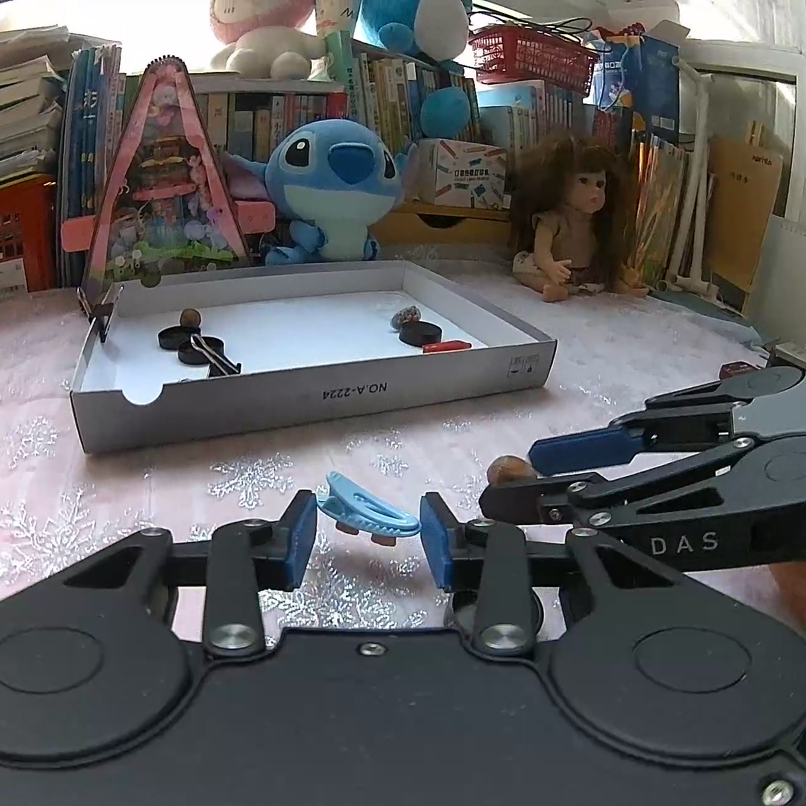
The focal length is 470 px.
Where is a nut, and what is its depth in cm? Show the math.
Location: (507, 467)
Edges: (486, 473), (530, 464)
Apparent size = √((530 − 486)² + (473 − 464)²) = 45 px
True size ≈ 2.1 cm
Depth = focal length × true size ÷ apparent size = 470 × 2.1 ÷ 45 = 21.9 cm
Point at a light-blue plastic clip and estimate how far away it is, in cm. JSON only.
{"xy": [369, 518], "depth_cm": 15.5}
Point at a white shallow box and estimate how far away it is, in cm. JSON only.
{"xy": [313, 396], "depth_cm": 24.2}
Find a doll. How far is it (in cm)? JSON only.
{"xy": [573, 217], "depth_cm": 55.8}
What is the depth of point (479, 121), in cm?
62.3
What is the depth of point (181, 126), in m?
0.355
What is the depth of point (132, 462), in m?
0.206
